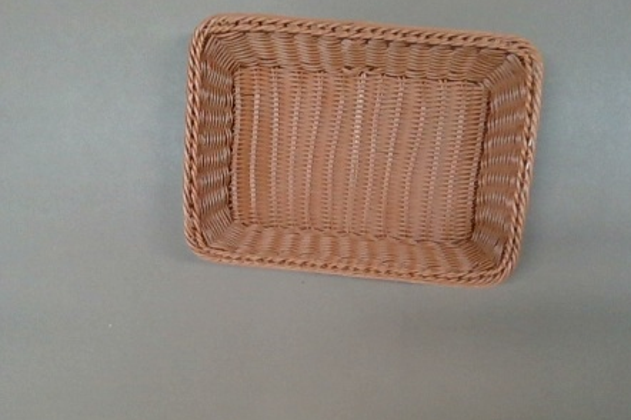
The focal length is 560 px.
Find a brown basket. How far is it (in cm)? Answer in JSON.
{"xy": [357, 149], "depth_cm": 60.5}
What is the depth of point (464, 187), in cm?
60.5
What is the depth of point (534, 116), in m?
0.532
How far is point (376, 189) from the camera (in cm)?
61.2
